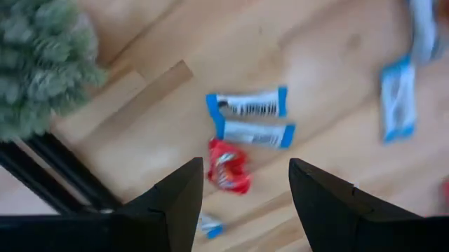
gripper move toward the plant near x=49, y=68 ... 14 centimeters to the left, 4 centimeters up and 7 centimeters forward
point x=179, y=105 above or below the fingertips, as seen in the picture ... above
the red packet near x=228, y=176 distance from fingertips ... 18 centimeters
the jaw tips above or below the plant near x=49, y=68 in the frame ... below
